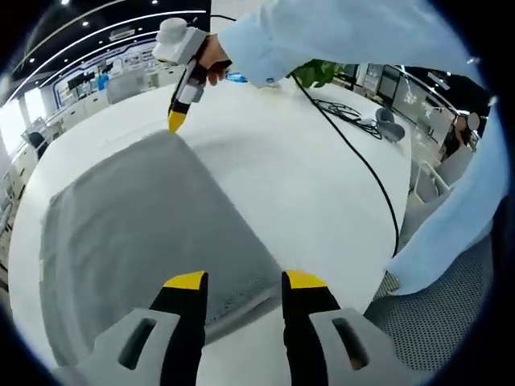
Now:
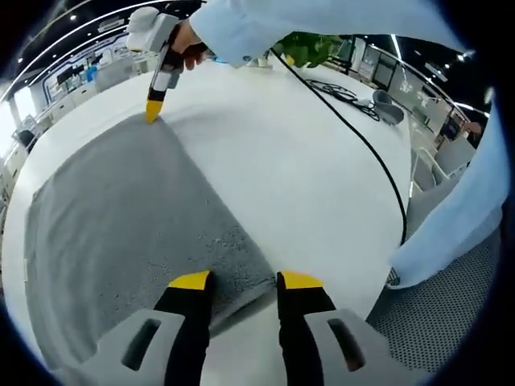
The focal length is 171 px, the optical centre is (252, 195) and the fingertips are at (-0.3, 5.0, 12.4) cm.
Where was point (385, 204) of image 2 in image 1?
[380, 219]
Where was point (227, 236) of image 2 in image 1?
[241, 243]
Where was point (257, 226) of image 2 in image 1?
[269, 236]
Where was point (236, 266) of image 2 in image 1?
[248, 271]
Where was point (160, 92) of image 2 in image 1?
[185, 105]
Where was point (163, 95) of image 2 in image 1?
[187, 108]
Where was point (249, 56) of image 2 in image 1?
[272, 78]
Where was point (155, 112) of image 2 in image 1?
[178, 124]
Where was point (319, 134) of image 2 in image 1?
[325, 156]
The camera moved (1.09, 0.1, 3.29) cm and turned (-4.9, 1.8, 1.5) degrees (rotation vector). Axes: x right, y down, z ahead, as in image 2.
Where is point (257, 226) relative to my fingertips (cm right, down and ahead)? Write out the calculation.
Same point in image 1: (269, 236)
Lens distortion: small
Without the rotation = (269, 236) rotated by (4.9, -1.8, -1.5) degrees = (264, 220)
Parallax in x = 264 − 257 = 7 px, too small to triangulate
Estimated depth ≈ 15.4 cm
Right of the camera = (x − centre x) × depth / focal length = (257 − 252) × 15.4 / 171 = 0.5 cm
Down from the camera = (y − centre y) × depth / focal length = (226 − 195) × 15.4 / 171 = 2.8 cm
From the fingertips = (right, down, depth) − fingertips = (0.5, 2.8, 15.4) − (-0.3, 5.0, 12.4) = (0.8, -2.2, 3.0) cm
Between the fingers? no
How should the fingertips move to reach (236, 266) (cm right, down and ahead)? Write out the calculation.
Same point in image 1: (248, 271)
Lens distortion: too large to triangulate
Estimated depth ≈ 12.5 cm
Right of the camera ≈ -1.2 cm
Down from the camera ≈ 5.5 cm
From the fingertips = (right, down, depth) − fingertips = (-1.2, 5.5, 12.5) − (-0.3, 5.0, 12.4) = (-0.9, 0.5, 0.1) cm
Between the fingers? yes
